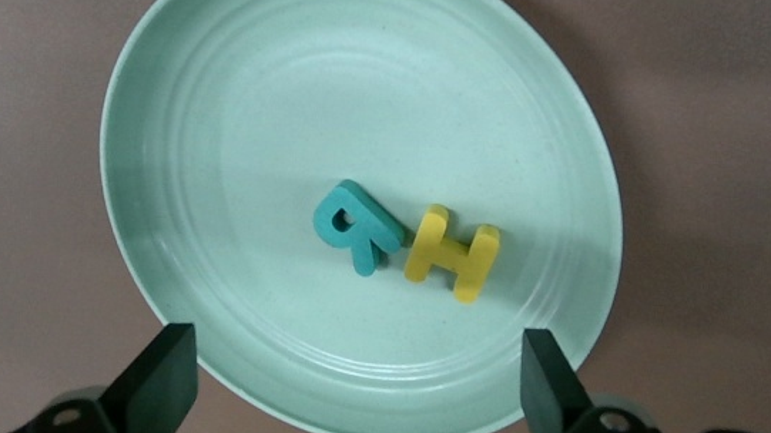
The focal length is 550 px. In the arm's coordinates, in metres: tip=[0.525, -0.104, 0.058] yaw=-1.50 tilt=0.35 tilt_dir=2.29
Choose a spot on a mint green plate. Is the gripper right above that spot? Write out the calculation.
Mint green plate: at (312, 61)
Where the gripper would land: (405, 271)
Offset right in the image ~ -0.037 m
Offset up in the image ~ 0.079 m
Image right, in the arm's axes = (cos(yaw), sin(yaw)) = (cos(-1.50), sin(-1.50)) = (0.071, -0.997)
Image up, in the arm's axes = (-sin(yaw), cos(yaw)) = (0.997, 0.071)
Move = offset right * image right + offset up * image up = -0.037 * (0.071, -0.997) + 0.079 * (0.997, 0.071) = (0.076, 0.042) m
New position = tip + move = (0.525, -0.104) + (0.076, 0.042) = (0.601, -0.062) m
Length of the move = sqrt(0.076**2 + 0.042**2) = 0.087 m
Lined up (within 0.02 m)? 0.087 >= 0.02, so no
